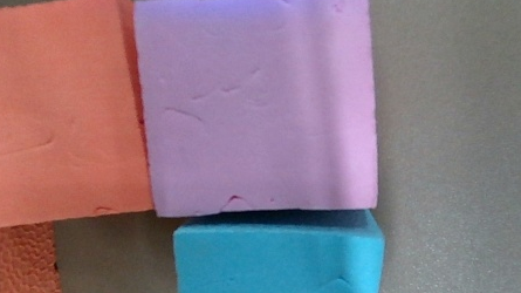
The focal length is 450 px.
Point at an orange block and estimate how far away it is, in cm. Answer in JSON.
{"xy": [38, 86], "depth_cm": 12.6}
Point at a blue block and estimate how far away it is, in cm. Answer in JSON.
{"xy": [279, 287], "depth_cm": 12.6}
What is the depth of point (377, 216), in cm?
18.6
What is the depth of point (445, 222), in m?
0.185
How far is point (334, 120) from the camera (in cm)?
12.1
